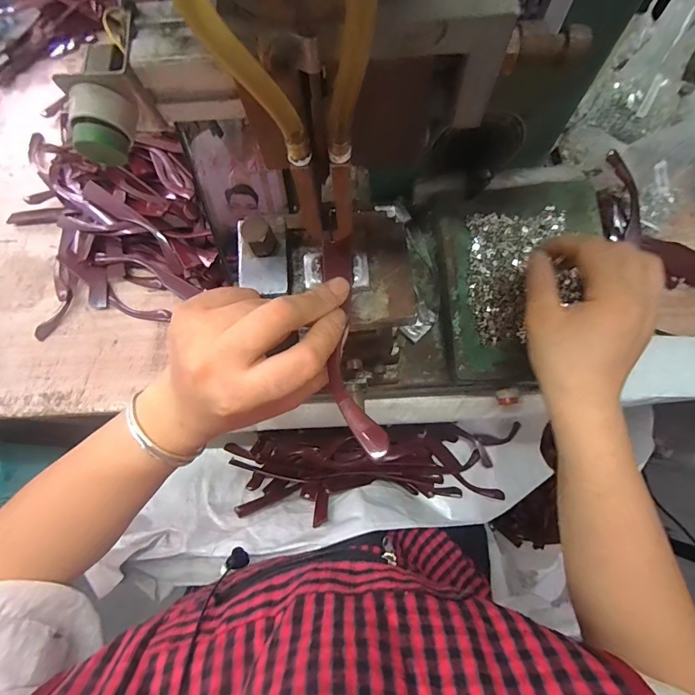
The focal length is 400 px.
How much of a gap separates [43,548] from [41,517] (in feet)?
0.082

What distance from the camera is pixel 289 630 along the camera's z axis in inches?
8.84

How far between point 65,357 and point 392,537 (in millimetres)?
445

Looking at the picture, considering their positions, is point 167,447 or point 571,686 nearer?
point 571,686

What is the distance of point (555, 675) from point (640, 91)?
606 millimetres

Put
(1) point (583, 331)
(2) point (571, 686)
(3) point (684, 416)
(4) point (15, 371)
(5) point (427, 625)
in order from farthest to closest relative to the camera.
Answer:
1. (3) point (684, 416)
2. (4) point (15, 371)
3. (1) point (583, 331)
4. (5) point (427, 625)
5. (2) point (571, 686)

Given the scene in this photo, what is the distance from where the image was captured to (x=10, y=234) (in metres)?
0.530

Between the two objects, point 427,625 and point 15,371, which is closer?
point 427,625

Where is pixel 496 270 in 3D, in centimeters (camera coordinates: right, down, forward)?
(14.5, -7.5, 39.5)

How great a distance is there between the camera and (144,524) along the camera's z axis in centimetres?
48.3

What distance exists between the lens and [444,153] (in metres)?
0.371

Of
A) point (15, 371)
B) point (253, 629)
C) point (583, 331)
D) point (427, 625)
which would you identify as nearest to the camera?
point (427, 625)

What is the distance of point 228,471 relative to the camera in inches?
21.97

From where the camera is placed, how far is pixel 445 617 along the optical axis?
0.224 m

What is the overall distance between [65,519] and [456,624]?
0.271 meters

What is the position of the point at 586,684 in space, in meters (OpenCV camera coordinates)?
(0.107, 0.151, 0.181)

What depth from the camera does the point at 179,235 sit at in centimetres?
47.7

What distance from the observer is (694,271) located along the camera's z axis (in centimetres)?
49.6

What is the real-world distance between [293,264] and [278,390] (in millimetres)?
109

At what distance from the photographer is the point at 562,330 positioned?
0.292 meters

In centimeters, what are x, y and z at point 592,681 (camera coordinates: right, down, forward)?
(11.1, 15.1, 18.3)

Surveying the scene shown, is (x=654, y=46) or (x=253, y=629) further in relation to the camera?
(x=654, y=46)

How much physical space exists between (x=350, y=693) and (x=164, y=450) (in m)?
0.174
